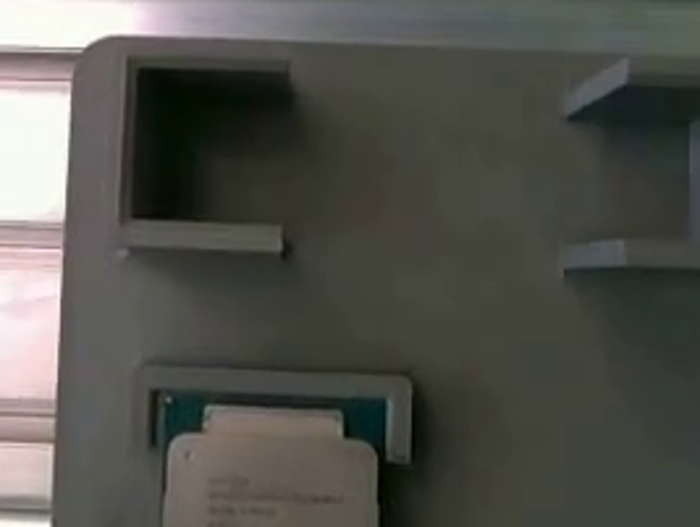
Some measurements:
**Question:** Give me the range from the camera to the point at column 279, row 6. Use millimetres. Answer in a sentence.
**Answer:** Along the camera's viewing axis, the point at column 279, row 6 is 235mm out.

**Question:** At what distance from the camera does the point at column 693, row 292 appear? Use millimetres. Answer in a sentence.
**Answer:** The point at column 693, row 292 sits 234mm from the camera.

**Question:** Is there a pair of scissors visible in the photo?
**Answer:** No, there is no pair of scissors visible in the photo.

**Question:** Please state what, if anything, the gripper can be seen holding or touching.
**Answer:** No part of the gripper is visible, so it cannot be seen holding or touching anything.

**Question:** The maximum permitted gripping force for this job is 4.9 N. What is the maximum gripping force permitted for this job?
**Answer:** 4.9 N

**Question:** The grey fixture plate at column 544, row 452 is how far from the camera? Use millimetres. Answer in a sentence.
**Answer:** The grey fixture plate at column 544, row 452 sits 231mm from the camera.

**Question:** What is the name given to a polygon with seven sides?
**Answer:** A heptagon

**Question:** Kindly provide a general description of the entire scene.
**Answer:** A grey plate with raised, bracket-like walls fills most of the view. At the bottom, a flat silver-grey component with a green-blue border sits within one of the brackets. Bright, pale surfaces are visible beyond the left and top edges of the plate.

